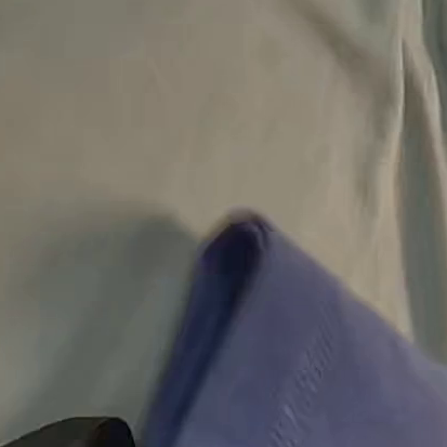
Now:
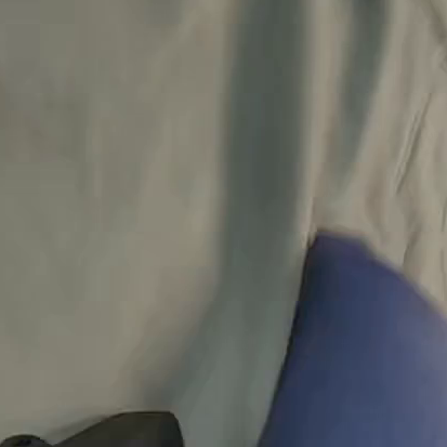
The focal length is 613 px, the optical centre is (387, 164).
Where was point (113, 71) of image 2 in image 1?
[350, 257]
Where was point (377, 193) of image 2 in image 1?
out of view
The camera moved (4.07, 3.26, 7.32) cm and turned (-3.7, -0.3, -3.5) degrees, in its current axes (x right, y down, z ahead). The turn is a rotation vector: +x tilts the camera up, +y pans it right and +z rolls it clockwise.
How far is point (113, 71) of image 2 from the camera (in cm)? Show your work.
In image 1: (350, 257)
Lens distortion: too large to triangulate
Depth by eye ~ 10.8 cm
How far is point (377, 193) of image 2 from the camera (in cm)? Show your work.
In image 1: out of view, so can't triangulate
Depth by eye ~ 18.3 cm
